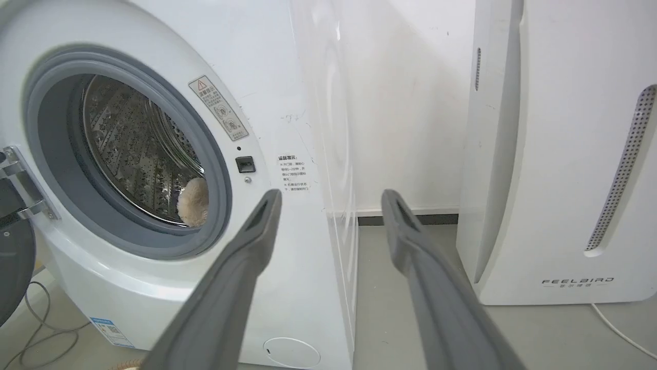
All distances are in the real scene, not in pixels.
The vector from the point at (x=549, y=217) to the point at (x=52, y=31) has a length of 31.5 in.
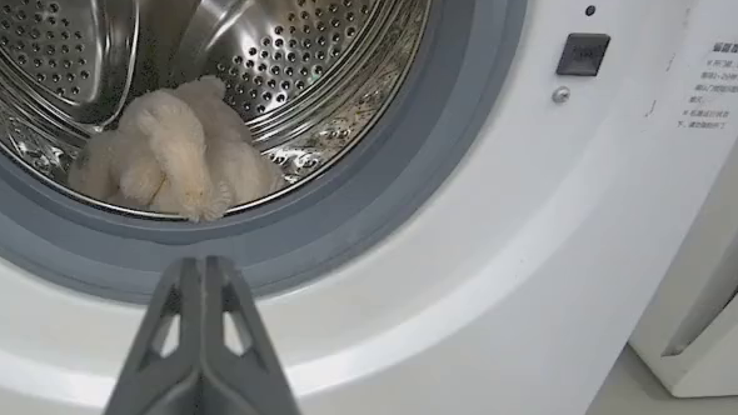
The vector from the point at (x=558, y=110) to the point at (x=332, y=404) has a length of 9.3 in.
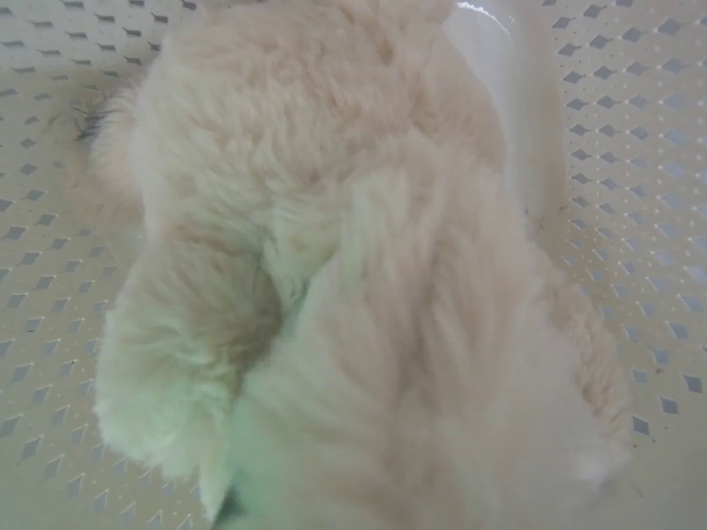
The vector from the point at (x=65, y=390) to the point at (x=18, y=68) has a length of 5.4 in.
